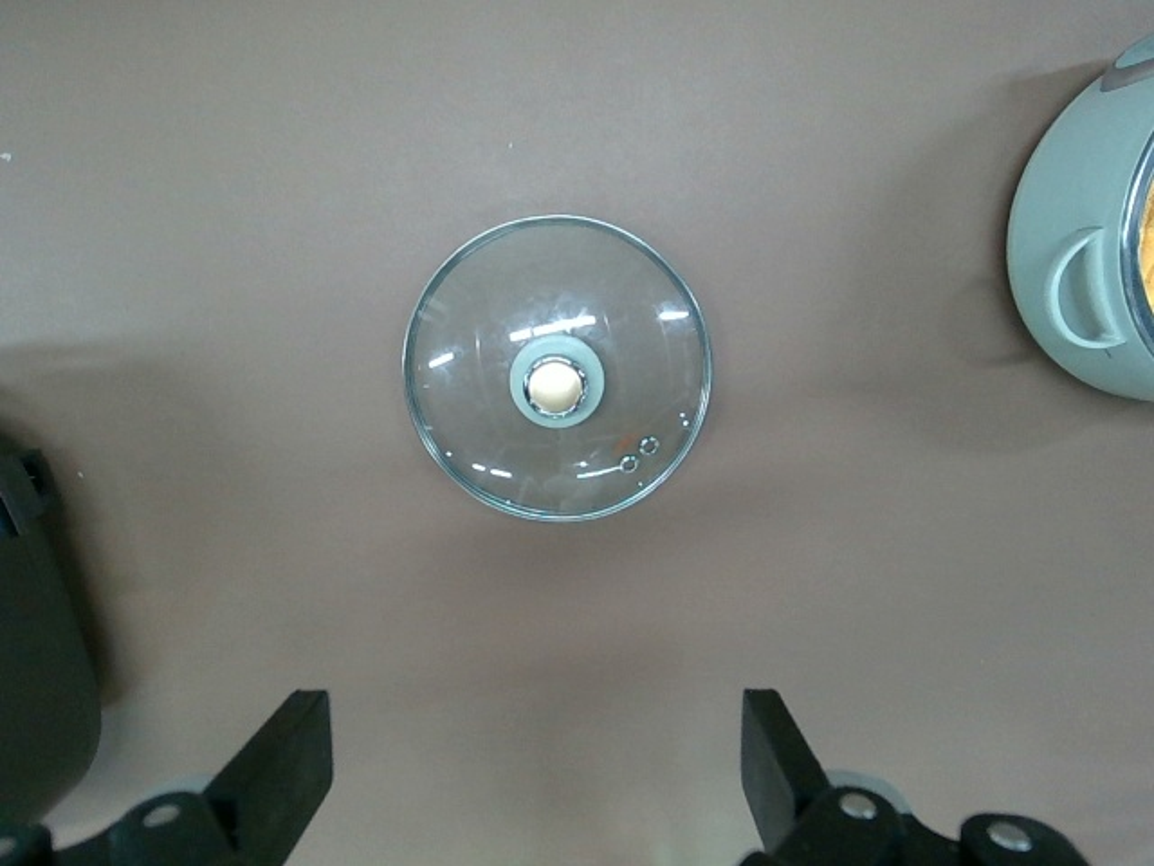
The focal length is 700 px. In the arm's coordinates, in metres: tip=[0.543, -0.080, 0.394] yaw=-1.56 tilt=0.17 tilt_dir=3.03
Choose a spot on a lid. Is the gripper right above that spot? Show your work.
Lid: pixel (559, 370)
Going straight down, the gripper lands at: (577, 399)
Offset right in the image: about -0.013 m
Offset up in the image: about 0.022 m
Image right, in the arm's axes = (cos(yaw), sin(yaw)) = (cos(-1.56), sin(-1.56)) = (0.011, -1.000)
Image up, in the arm's axes = (-sin(yaw), cos(yaw)) = (1.000, 0.011)
Move = offset right * image right + offset up * image up = -0.013 * (0.011, -1.000) + 0.022 * (1.000, 0.011) = (0.022, 0.013) m
Goal = tip + move = (0.543, -0.080) + (0.022, 0.013) = (0.565, -0.067) m
Distance to move = sqrt(0.022^2 + 0.013^2) = 0.026 m
Lined up (within 0.02 m)? 0.026 >= 0.02, so no
